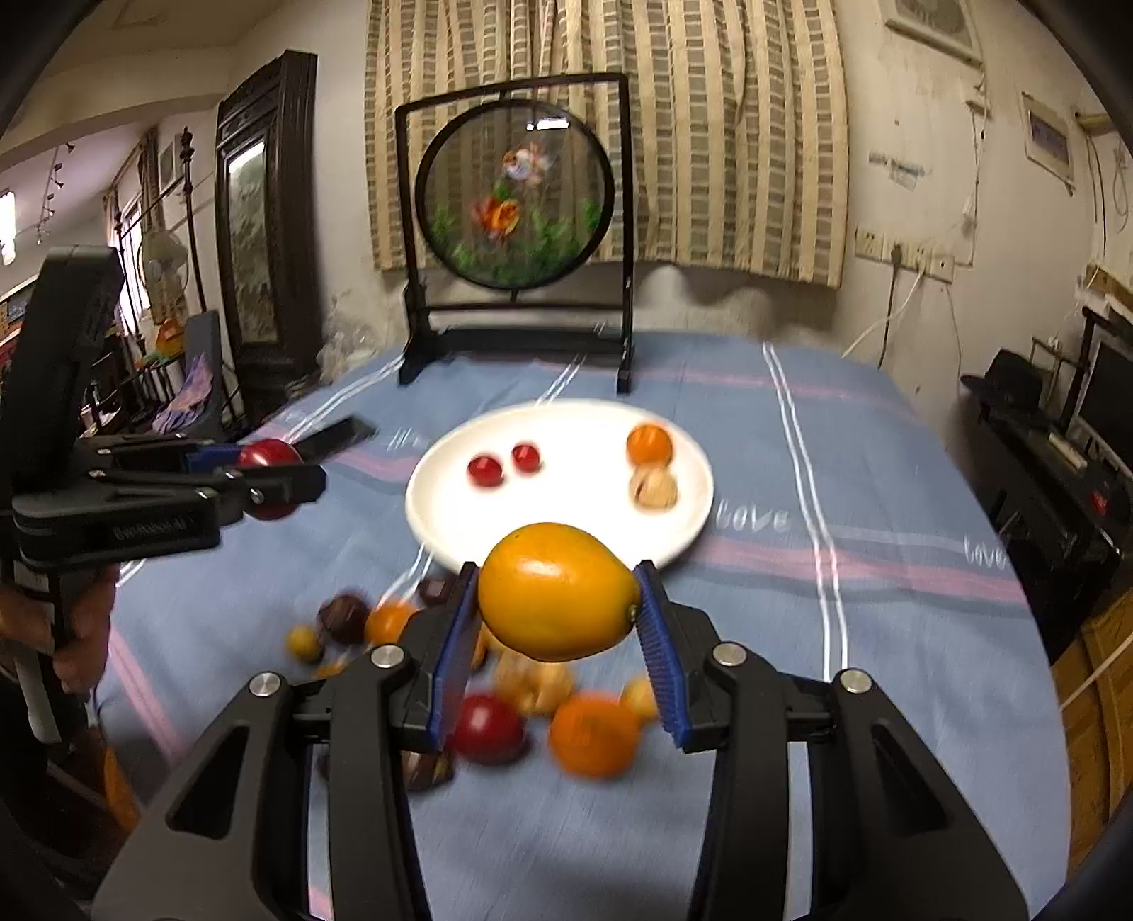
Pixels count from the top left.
Depth check: is the white oval plate near (x=580, y=487) closer to or farther from the camera than the yellow fruit near (x=556, y=596) is? Answer closer or farther.
=> farther
Is the yellow fruit near (x=556, y=596) too wide to fit in the gripper, which opens to 2.3 cm?
=> yes
For the orange near (x=592, y=737) to reach the location of the yellow fruit near (x=556, y=596), what distances along the camera's left/right, up/down and forward/back are needed? Answer in centimeters. A rough figure will do. Positive means left and up and forward.
=> [+2, +10, -7]
The white oval plate near (x=580, y=487) won't move. To reach it, does the orange near (x=592, y=737) go up or down in the image?
=> up
